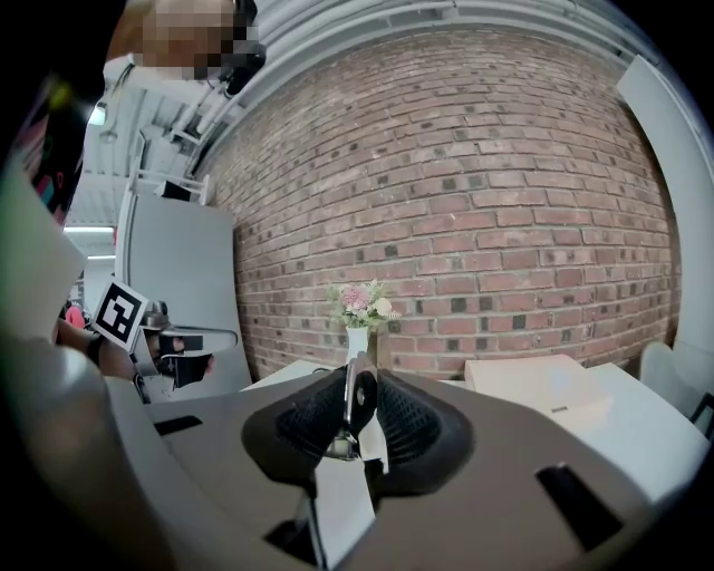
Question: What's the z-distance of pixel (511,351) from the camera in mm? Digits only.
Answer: 386

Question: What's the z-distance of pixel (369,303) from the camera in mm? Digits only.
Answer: 397

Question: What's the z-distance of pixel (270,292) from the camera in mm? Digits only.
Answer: 757

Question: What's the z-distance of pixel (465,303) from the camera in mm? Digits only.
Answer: 440

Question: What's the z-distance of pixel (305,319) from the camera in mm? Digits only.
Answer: 678

